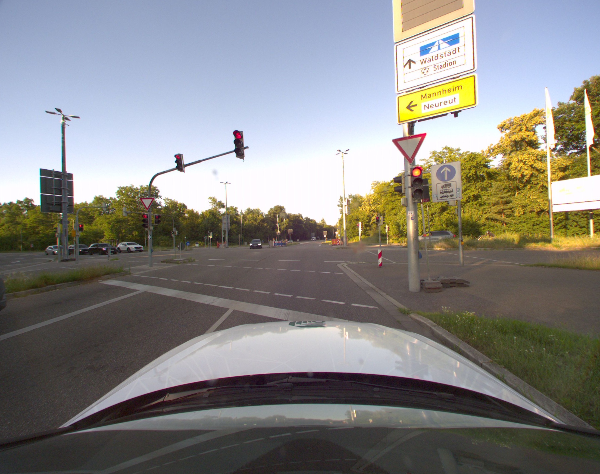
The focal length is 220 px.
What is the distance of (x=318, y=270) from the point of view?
9876mm

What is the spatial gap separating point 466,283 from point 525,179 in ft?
126

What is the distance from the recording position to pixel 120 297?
6.04 metres

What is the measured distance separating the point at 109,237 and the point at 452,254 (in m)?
92.2

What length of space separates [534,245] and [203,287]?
66.1 feet

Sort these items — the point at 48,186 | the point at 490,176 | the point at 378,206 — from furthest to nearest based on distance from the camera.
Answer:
the point at 378,206 > the point at 490,176 > the point at 48,186

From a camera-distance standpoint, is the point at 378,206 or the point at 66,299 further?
the point at 378,206

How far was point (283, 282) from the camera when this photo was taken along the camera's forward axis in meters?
7.51

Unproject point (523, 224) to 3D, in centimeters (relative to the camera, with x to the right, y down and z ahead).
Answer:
(3159, -162, 3236)

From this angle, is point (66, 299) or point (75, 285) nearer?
point (66, 299)

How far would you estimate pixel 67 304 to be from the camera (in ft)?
18.1

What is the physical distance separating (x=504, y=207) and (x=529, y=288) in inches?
1496

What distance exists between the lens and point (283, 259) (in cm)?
1476

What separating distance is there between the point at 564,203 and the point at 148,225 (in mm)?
79516

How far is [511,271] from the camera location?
791cm

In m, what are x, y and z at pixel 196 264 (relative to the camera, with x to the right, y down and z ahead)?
(-6.50, 1.74, 13.57)

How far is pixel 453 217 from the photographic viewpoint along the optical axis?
3796 cm

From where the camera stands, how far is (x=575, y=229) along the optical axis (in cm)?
2847

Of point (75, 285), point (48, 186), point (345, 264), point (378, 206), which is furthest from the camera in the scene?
point (378, 206)

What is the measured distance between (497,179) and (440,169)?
164 ft

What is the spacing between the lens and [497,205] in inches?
1405

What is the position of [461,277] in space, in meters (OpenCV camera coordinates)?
(4.99, 1.32, 7.13)

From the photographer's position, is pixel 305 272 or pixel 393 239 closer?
pixel 305 272
